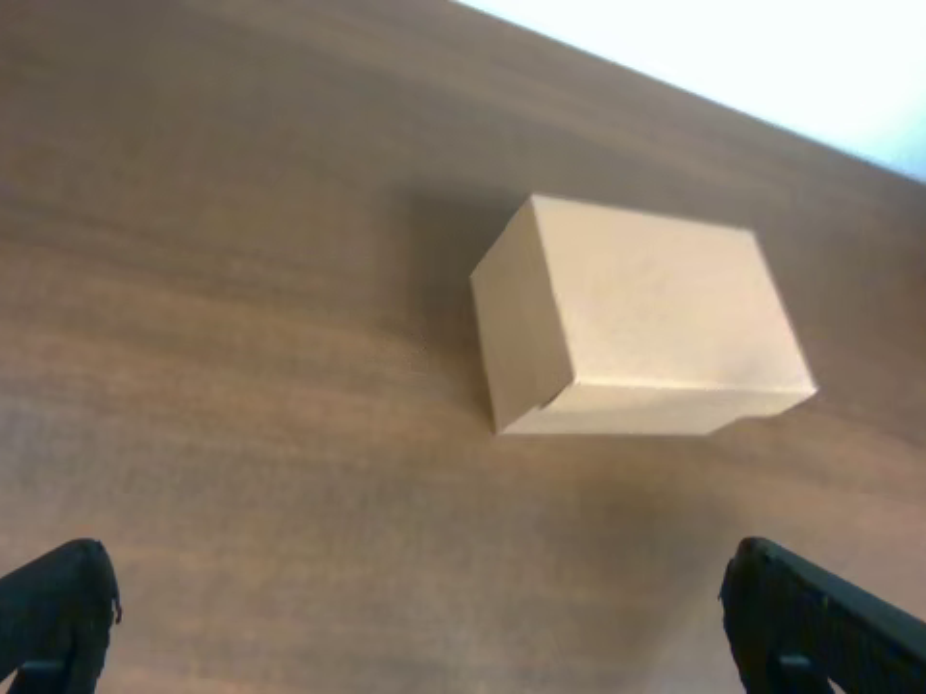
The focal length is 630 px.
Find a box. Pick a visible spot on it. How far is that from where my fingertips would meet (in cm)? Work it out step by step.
Where the fingertips would meet: at (421, 570), depth ~ 9.5 cm
Box: at (639, 338), depth ~ 38.7 cm
Ahead = object depth - fingertip depth = 38.7 - 9.5 = 29.2 cm
Right of the fingertips ~ 13.2 cm
Down from the fingertips ~ -4.0 cm
Distance = sqrt(ahead**2 + right**2 + down**2) = sqrt(29.2**2 + 13.2**2 + (-4.0)**2) = 32.3 cm
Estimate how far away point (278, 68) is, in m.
0.525
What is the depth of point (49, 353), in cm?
36.1
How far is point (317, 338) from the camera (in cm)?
42.7
